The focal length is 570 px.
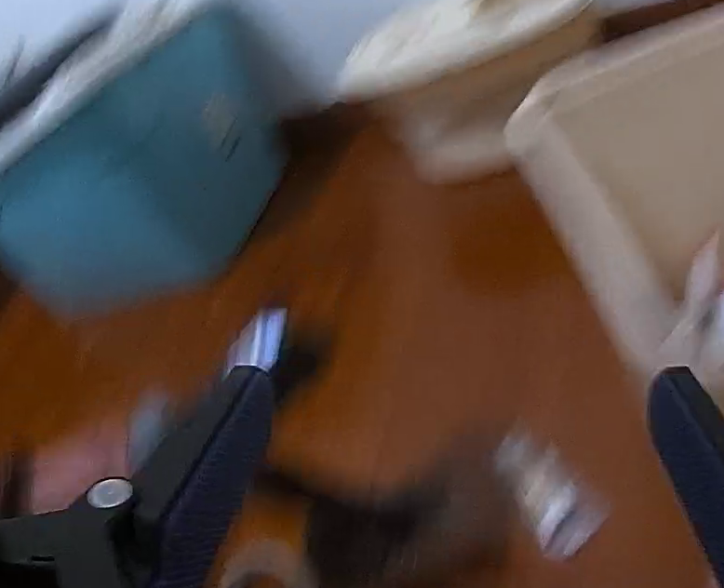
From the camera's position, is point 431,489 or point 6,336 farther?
point 6,336

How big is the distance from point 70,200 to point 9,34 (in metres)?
0.613

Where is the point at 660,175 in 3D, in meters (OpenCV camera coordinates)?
(0.196, -0.076, 0.338)

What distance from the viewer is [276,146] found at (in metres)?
1.016

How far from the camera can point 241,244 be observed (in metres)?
0.907

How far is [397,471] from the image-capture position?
45.6cm

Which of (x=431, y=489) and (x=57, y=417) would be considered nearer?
(x=431, y=489)

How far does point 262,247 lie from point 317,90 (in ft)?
1.191

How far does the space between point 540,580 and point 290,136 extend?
37.49 inches

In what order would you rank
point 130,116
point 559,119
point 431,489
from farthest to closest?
point 130,116
point 431,489
point 559,119

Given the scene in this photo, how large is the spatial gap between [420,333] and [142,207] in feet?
1.548

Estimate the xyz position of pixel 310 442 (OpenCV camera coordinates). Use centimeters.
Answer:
(-5.1, 13.9, 52.8)

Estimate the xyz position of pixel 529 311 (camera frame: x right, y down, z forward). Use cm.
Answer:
(15.1, 1.7, 50.5)

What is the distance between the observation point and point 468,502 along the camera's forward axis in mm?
404

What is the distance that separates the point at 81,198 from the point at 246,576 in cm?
60.6

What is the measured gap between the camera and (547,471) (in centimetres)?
38.9

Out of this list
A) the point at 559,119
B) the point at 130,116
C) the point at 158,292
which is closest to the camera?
the point at 559,119

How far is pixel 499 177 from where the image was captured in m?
0.682

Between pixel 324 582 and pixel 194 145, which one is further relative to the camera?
pixel 194 145

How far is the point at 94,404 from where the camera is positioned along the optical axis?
0.787 metres

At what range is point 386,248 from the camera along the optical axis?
0.692 meters

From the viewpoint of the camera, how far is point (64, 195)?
0.800m

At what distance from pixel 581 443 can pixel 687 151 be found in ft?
0.728
